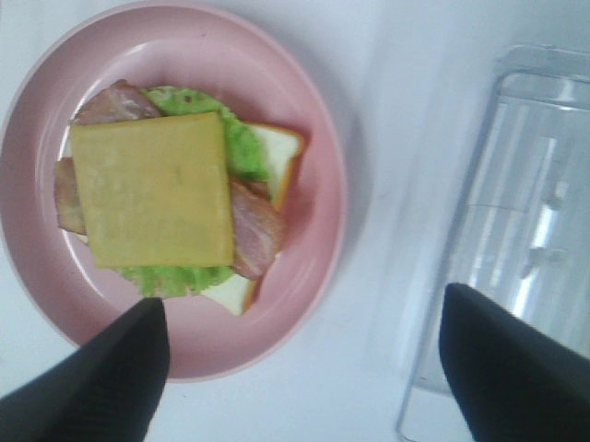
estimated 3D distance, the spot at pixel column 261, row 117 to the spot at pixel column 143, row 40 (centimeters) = 7.7
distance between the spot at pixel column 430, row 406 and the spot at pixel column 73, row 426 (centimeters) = 24.9
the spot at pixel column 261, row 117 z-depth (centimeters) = 26.1
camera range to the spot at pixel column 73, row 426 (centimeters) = 7.3
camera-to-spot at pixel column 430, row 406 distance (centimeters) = 27.6
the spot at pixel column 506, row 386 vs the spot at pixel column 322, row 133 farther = spot at pixel column 322, row 133
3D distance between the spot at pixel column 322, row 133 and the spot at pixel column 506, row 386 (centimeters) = 17.2
